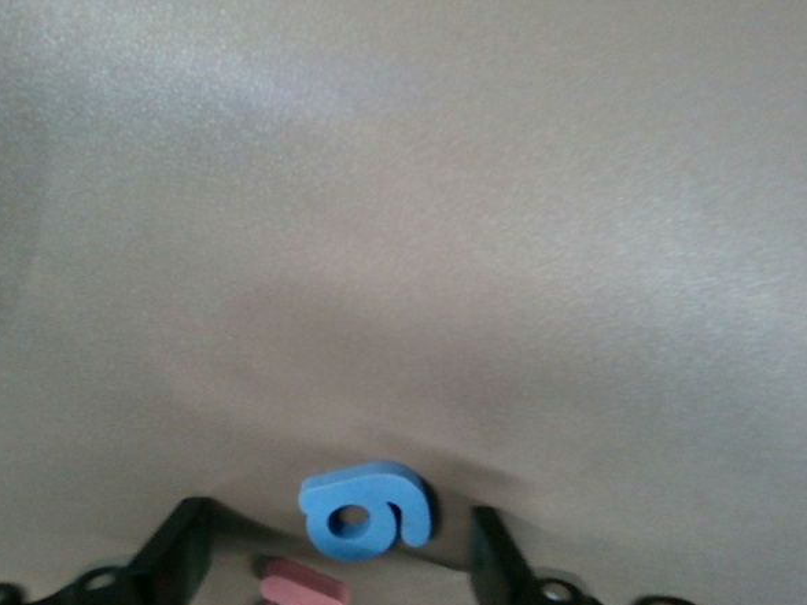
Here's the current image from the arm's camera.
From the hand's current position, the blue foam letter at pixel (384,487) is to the right.
